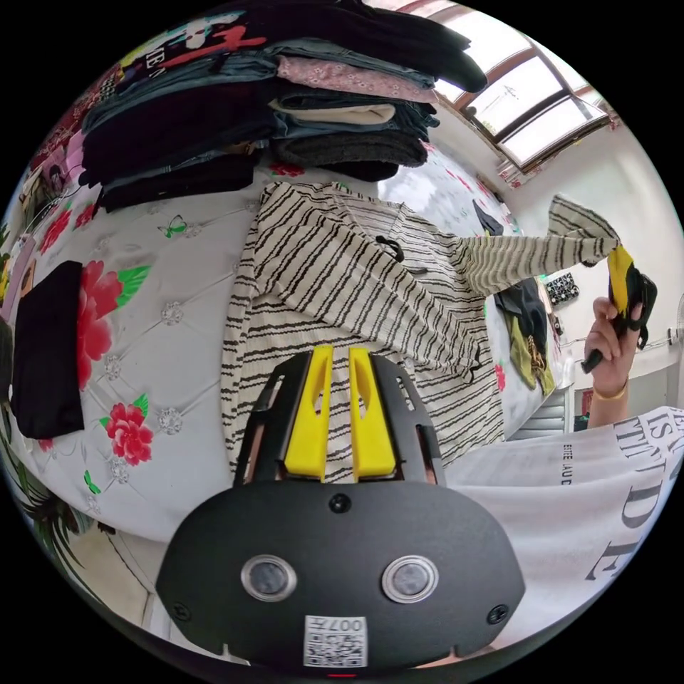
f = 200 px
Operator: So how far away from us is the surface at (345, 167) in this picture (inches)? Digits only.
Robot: 13.6
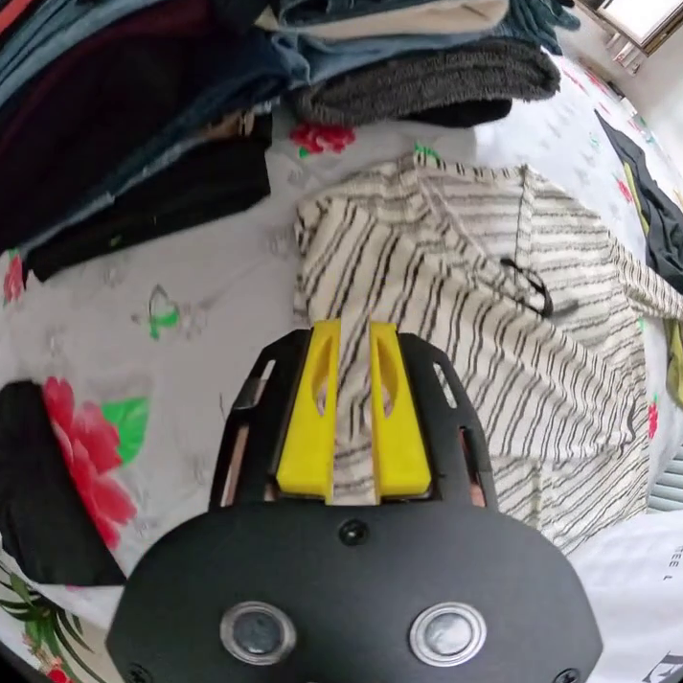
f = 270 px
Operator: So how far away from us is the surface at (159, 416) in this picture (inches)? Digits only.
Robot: 7.8
